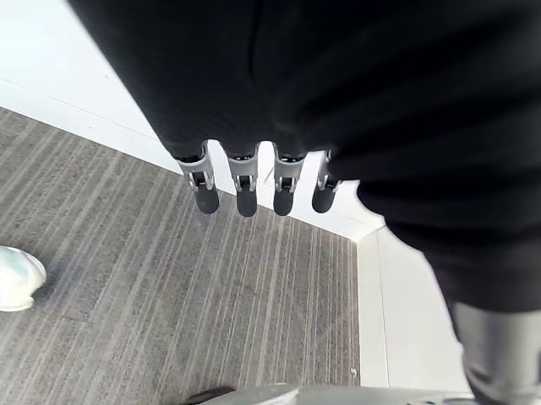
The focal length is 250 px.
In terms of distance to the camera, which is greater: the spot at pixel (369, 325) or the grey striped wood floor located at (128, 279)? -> The spot at pixel (369, 325).
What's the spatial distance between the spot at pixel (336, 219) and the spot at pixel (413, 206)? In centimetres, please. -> Approx. 72.4 cm.
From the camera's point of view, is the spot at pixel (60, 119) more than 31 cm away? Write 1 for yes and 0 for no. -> 1
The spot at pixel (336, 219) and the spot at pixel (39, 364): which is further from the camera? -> The spot at pixel (336, 219).
